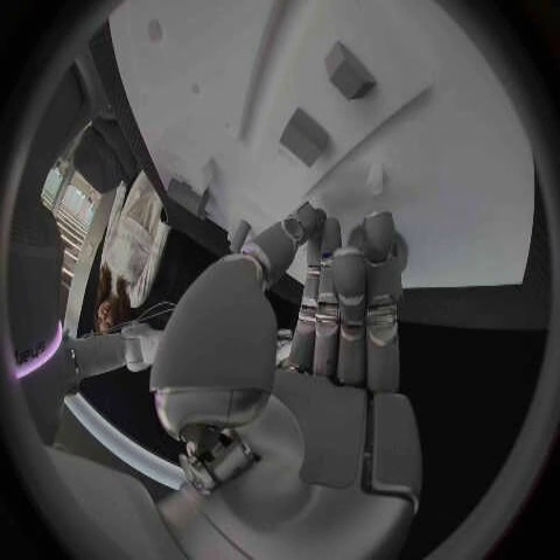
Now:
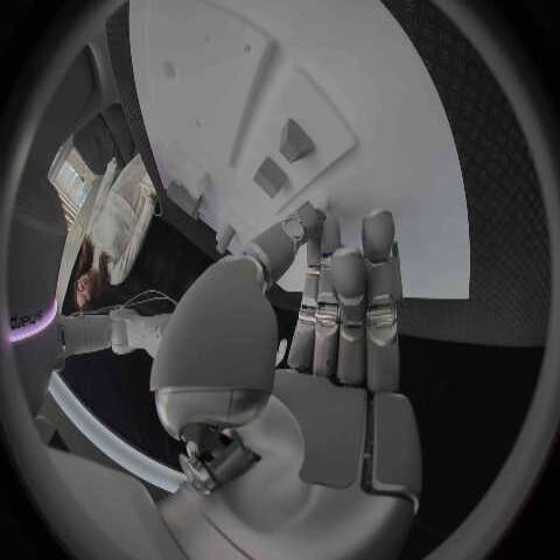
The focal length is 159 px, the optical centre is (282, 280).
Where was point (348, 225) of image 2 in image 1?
[404, 201]
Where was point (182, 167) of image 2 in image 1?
[181, 156]
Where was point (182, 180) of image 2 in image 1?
[183, 174]
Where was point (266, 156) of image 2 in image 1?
[297, 109]
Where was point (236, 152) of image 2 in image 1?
[249, 117]
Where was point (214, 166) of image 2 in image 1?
[220, 145]
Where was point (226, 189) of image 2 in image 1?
[238, 174]
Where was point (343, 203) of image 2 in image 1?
[402, 171]
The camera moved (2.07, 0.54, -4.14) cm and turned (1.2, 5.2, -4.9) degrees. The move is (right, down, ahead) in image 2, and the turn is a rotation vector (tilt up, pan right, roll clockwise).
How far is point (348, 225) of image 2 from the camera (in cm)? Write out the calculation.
Same point in image 1: (404, 201)
Lens distortion: too large to triangulate
Depth ≈ 13.8 cm
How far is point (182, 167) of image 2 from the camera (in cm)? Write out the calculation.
Same point in image 1: (181, 156)
Lens distortion: too large to triangulate
Depth ≈ 16.5 cm
